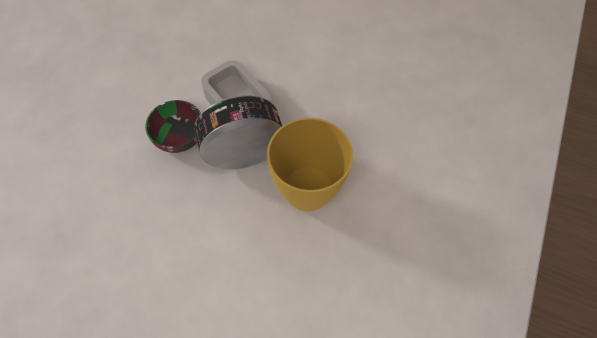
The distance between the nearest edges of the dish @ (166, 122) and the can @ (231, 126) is 9 millimetres.
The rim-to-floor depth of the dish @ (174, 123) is 21 millimetres.
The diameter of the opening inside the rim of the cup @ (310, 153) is 73 millimetres.
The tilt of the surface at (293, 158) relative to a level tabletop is 76°.
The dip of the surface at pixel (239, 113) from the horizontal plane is 3°.
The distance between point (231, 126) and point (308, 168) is 103 millimetres.
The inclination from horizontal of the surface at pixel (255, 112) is 25°.
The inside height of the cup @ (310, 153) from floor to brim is 69 millimetres.
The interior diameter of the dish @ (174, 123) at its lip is 57 millimetres.
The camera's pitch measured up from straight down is 28°.
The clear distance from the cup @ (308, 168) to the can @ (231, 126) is 8 millimetres.
